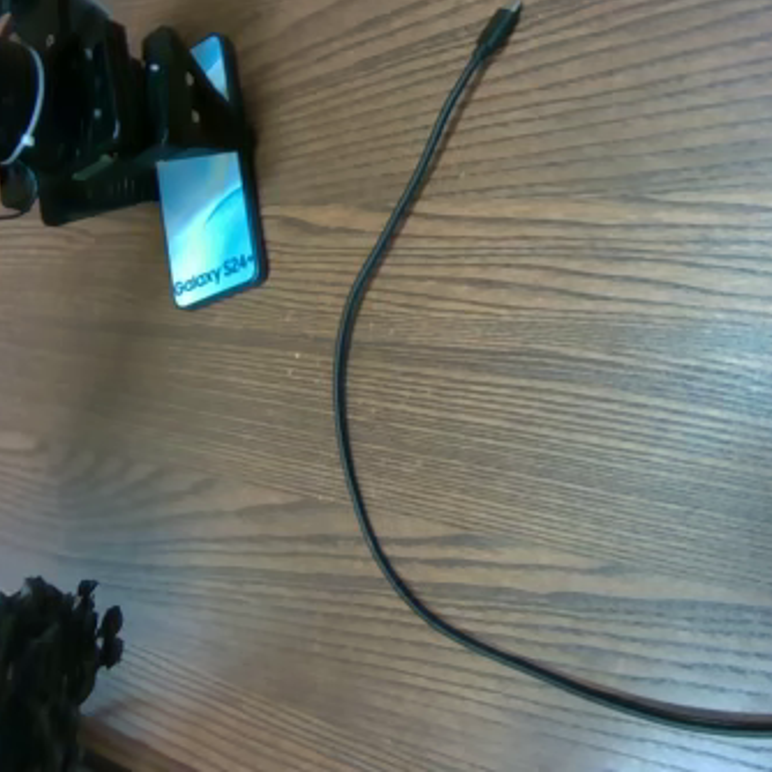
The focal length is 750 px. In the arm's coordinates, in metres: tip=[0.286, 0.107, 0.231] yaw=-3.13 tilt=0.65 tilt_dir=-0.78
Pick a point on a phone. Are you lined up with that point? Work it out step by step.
Phone: at (211, 193)
Going straight down, the gripper lands at: (741, 448)
Error right in the picture ≈ -0.296 m
Error up in the picture ≈ 0.136 m
Picture right, in the arm's axes = (cos(yaw), sin(yaw)) = (cos(-3.13), sin(-3.13)) = (-1.000, -0.012)
Picture up, in the arm's axes = (-sin(yaw), cos(yaw)) = (0.012, -1.000)
Move = error right * picture right + error up * picture up = -0.296 * (-1.000, -0.012) + 0.136 * (0.012, -1.000) = (0.298, -0.132) m
Goal = tip + move = (0.286, 0.107) + (0.298, -0.132) = (0.584, -0.025) m
Length of the move = sqrt(0.298^2 + (-0.132)^2) = 0.326 m
Lined up (within 0.02 m)? 0.326 >= 0.02, so no
